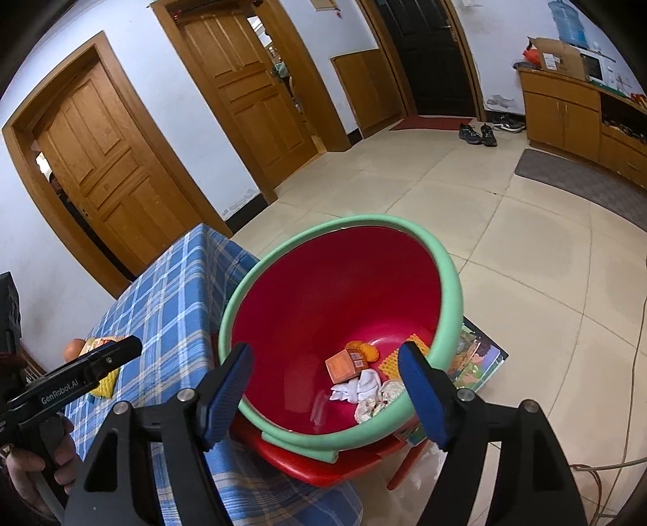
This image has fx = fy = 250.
1. How far is the orange carton at pixel [344, 366] to the spot at [197, 281]?
Options: 14.0 cm | 25.8 cm | 47.5 cm
25.8 cm
2. Tell me the distance between the camera and the picture book at pixel [481, 360].
Options: 34.2 cm | 53.6 cm
34.2 cm
3. Quick one: depth of the spot at [268, 94]?
Options: 255.8 cm | 170.8 cm
170.8 cm
4. How far off is the spot at [259, 196] from whoever took this picture?
Options: 87.2 cm | 709.4 cm | 175.4 cm | 352.7 cm
175.4 cm
5. Estimate the distance between the camera and the orange carton at pixel [344, 366].
Options: 61.9 cm | 38.4 cm
38.4 cm
6. Distance, the spot at [268, 94] to the spot at [402, 257]?
Options: 225.0 cm | 122.7 cm
225.0 cm
7. If you measured from the camera, how much farther would the spot at [305, 106] be than the spot at [402, 257]?
Options: 163.2 cm | 254.9 cm
163.2 cm
